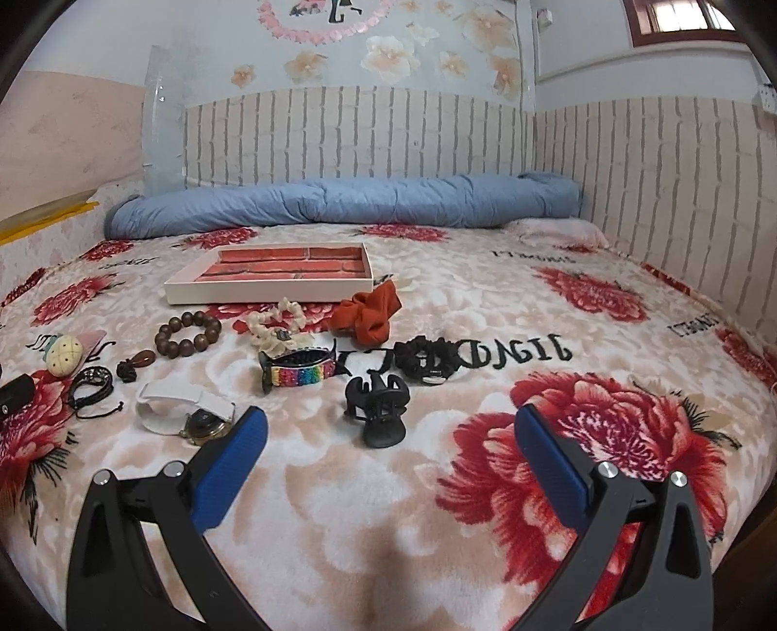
<question>Can the hand, opened 9.1 cm, get around the black scrunchie at 430,362?</question>
<answer>yes</answer>
<question>What's the distance to the black scrunchie at 430,362 from the camera position? (Unit: centimeters)</question>
<answer>28 cm</answer>
